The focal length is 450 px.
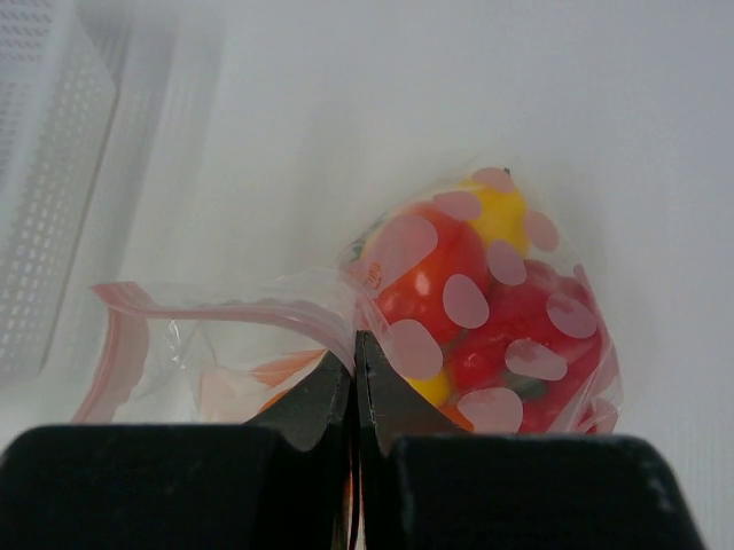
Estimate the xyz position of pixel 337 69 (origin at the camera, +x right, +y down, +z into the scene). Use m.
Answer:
(-0.025, -0.181, 0.386)

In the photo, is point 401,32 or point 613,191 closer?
point 613,191

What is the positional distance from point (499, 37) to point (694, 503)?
37.5 cm

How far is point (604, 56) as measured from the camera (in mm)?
358

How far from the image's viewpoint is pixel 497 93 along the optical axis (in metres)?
0.364

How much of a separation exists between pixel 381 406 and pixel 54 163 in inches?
13.76

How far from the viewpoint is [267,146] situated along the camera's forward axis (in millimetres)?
382

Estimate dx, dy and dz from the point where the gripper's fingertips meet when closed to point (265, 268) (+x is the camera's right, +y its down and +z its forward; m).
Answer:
(-0.078, -0.028, 0.214)

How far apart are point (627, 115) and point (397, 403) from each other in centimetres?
35.9

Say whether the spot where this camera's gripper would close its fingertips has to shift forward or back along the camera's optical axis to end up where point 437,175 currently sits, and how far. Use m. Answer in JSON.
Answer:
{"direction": "forward", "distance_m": 0.208}

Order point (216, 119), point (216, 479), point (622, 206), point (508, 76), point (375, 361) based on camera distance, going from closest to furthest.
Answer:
point (216, 479), point (375, 361), point (622, 206), point (508, 76), point (216, 119)

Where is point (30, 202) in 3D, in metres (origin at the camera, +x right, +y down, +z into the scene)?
(-0.229, -0.052, 0.302)

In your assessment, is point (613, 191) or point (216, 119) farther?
point (216, 119)

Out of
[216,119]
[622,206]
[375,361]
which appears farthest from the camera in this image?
[216,119]

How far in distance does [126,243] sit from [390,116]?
24.9 cm

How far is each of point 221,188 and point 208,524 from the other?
38.0cm

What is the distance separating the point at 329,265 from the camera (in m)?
0.357

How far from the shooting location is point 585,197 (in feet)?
1.114

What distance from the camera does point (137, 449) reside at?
0.107 feet

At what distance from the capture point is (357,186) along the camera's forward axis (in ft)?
1.197

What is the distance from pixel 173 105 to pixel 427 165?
0.234 m

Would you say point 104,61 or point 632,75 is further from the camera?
point 104,61

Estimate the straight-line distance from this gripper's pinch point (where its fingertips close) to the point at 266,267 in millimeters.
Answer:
230

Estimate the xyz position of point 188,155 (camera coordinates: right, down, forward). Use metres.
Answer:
(-0.155, -0.108, 0.390)

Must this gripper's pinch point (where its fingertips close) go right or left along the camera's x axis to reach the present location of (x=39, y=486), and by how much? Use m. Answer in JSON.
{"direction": "left", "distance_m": 0.019}

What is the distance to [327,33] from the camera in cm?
39.4

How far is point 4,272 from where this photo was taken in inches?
11.37
